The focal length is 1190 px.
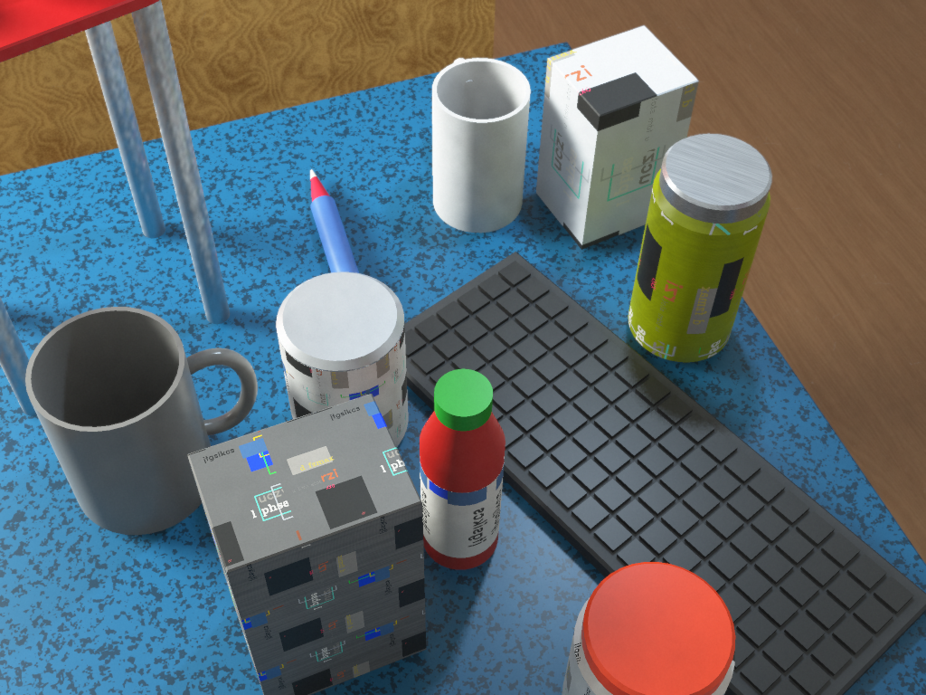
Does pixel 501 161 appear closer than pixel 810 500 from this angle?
No

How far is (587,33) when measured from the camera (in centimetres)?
235.8

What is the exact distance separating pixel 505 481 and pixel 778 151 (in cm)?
157.1

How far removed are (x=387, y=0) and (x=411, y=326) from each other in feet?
1.533

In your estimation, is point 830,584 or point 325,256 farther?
point 325,256

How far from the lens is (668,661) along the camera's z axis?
569mm

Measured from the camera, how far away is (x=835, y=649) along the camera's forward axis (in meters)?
0.665

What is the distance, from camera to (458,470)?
62.7 centimetres

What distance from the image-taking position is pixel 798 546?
705 millimetres

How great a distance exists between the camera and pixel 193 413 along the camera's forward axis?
687 millimetres

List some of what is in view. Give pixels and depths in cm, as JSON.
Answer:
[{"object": "jar", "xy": [698, 246], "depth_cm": 71.4}, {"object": "keyboard", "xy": [663, 482], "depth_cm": 73.2}]

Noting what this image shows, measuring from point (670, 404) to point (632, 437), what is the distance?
3.7 cm

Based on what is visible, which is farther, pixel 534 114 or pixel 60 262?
pixel 534 114

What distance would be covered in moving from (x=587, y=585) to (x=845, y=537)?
156 millimetres

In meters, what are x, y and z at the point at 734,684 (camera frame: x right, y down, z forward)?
(0.149, 0.185, 0.655)

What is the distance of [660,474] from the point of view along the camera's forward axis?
0.738m

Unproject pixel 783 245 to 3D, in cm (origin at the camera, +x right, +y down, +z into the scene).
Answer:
(54.1, -17.2, 201.5)

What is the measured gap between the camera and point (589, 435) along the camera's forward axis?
0.751 meters
